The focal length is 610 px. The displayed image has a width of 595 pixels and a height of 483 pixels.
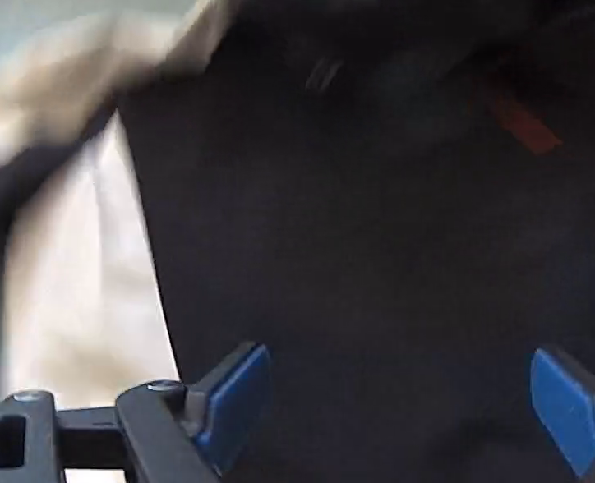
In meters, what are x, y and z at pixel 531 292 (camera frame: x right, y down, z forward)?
(0.110, 0.025, 0.277)

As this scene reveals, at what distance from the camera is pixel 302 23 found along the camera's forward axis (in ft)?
1.243

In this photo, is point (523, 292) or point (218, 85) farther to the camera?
point (218, 85)

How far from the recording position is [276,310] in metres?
0.289

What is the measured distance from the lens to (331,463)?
9.34 inches

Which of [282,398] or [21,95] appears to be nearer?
[282,398]

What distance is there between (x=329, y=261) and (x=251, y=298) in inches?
1.71

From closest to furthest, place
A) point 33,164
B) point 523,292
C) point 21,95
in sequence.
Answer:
1. point 523,292
2. point 33,164
3. point 21,95

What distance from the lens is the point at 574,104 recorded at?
14.29 inches

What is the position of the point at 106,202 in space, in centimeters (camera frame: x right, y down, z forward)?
(-10.8, -2.1, 33.3)

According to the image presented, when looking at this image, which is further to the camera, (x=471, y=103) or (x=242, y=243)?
(x=471, y=103)

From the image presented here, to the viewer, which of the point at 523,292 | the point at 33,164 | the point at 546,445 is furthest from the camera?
the point at 33,164

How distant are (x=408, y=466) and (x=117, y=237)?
0.619ft

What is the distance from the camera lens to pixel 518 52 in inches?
15.83

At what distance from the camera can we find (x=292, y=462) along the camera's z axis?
240 millimetres

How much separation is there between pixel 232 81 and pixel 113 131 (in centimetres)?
8.9

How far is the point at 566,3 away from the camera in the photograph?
39.8cm

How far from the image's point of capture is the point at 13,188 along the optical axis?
34.6 cm

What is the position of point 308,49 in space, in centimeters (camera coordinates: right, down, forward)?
(0.5, -12.6, 39.3)

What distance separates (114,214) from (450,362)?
0.194 metres

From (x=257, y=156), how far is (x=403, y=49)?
0.397 feet

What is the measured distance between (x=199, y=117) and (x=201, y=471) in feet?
1.085

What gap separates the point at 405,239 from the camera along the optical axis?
1.014 ft
